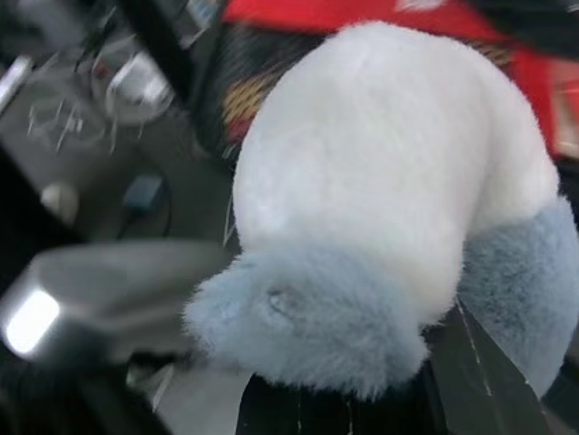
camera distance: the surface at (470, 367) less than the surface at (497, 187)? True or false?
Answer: True
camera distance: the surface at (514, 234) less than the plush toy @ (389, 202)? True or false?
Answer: False
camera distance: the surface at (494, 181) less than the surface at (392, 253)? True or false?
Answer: False
